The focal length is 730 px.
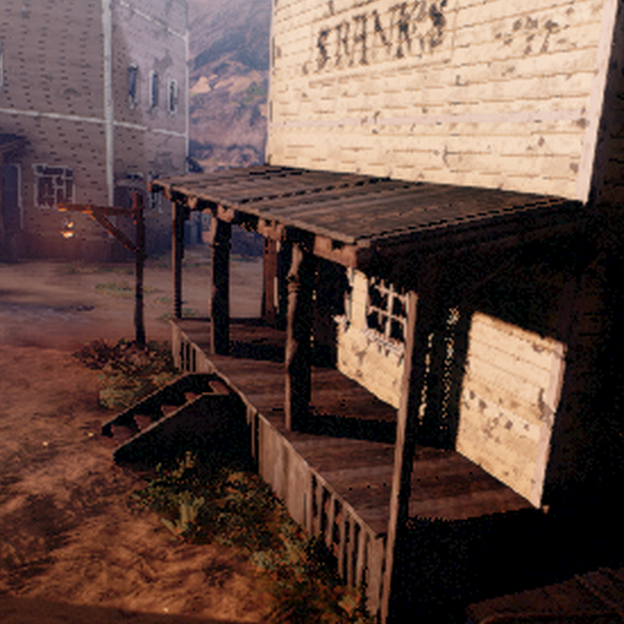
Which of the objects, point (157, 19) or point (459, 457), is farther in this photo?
point (157, 19)

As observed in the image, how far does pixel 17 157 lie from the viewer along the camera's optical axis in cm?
2877

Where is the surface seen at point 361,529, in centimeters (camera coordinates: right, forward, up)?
(51, 719, -221)

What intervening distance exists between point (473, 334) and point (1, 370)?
396 inches

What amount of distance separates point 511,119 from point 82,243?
76.9 feet

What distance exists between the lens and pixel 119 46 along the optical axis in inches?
1114

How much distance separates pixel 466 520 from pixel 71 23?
25.3 metres

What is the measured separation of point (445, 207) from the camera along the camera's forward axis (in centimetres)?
737

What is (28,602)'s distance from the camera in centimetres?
734

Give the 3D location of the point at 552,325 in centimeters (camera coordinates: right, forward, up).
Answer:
(250, 725, -13)

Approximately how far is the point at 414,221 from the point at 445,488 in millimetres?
3010

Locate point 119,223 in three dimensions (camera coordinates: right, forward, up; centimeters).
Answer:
(-682, 2913, 310)

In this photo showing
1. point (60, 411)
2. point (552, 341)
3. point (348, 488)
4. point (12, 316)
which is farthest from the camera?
point (12, 316)

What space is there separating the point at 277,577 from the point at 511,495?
107 inches

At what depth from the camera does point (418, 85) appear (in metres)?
9.96

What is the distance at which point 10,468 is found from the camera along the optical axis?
1050 cm

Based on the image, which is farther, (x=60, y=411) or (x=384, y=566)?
(x=60, y=411)

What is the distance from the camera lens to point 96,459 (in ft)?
35.8

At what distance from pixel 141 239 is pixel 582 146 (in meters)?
11.4

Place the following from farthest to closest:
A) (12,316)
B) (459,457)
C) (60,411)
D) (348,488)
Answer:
1. (12,316)
2. (60,411)
3. (459,457)
4. (348,488)

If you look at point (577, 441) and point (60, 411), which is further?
point (60, 411)

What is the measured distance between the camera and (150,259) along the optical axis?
30.9 metres

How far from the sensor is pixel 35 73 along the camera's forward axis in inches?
1107
